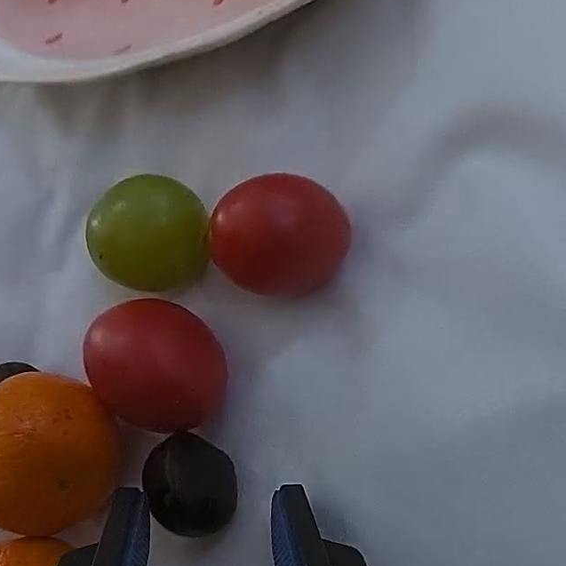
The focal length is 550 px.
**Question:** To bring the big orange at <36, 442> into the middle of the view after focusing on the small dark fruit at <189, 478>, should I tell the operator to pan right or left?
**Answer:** left

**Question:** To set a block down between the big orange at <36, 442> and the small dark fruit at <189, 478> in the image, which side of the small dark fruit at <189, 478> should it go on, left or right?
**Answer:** left

